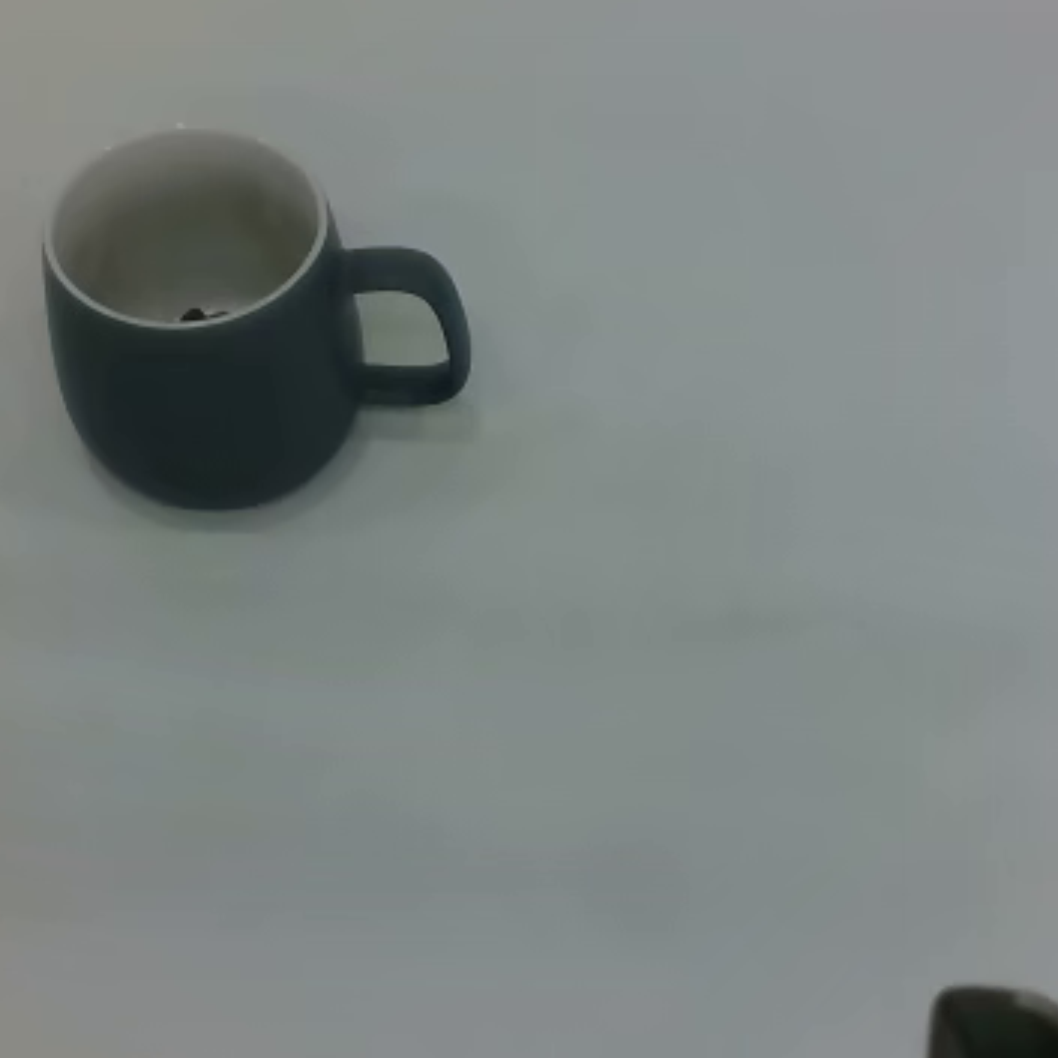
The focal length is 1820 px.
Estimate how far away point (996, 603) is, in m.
0.541
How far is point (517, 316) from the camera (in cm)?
59.7
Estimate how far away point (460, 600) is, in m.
0.541
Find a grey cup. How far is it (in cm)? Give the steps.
Location: (205, 334)
Opposite edges: (134, 142), (329, 462)
Size in the image = sqrt((329 - 134)^2 + (462 - 142)^2) = 375 px
Actual size ≈ 10.8 cm
Distance = focal length * actual size / size in the image = 1820 * 10.8 / 375 = 52.4 cm
